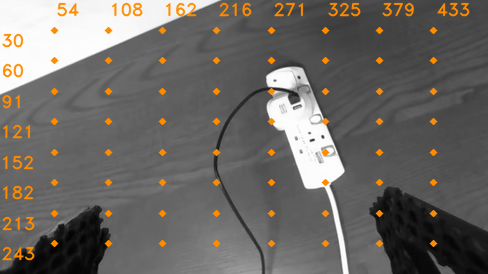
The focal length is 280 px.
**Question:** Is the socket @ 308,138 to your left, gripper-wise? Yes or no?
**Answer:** No

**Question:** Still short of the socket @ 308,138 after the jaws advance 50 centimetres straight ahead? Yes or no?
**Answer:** No

